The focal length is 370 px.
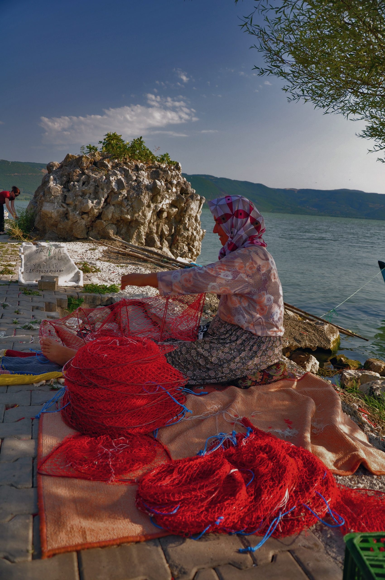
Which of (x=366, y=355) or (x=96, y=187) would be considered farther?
(x=96, y=187)

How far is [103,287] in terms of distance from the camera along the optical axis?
725 cm

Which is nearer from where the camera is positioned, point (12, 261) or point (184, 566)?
point (184, 566)

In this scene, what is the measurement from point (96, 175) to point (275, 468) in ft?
41.7

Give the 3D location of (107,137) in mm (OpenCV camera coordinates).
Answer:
(-3366, -5997, 14594)

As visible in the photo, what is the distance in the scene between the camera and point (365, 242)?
42125 mm

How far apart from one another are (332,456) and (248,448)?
2.23 feet

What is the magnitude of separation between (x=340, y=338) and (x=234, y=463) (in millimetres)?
7184

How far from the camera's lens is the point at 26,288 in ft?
21.6

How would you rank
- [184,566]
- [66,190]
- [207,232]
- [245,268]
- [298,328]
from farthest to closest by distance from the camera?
[207,232], [66,190], [298,328], [245,268], [184,566]

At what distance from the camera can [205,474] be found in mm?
2203

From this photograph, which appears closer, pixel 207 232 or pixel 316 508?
pixel 316 508

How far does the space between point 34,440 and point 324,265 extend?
23275mm

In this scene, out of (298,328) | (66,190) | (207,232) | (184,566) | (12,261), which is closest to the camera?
(184,566)

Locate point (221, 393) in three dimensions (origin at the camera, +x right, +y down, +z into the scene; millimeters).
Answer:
(255, 899, 3223)

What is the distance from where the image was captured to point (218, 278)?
120 inches

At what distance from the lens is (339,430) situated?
281 centimetres

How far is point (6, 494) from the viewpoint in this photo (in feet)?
6.57

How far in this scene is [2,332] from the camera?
4.48m

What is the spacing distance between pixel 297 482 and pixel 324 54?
580 cm

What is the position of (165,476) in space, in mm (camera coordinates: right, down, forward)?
(-159, 1086, 2160)

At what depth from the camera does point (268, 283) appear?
318 centimetres

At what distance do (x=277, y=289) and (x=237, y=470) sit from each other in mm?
1583
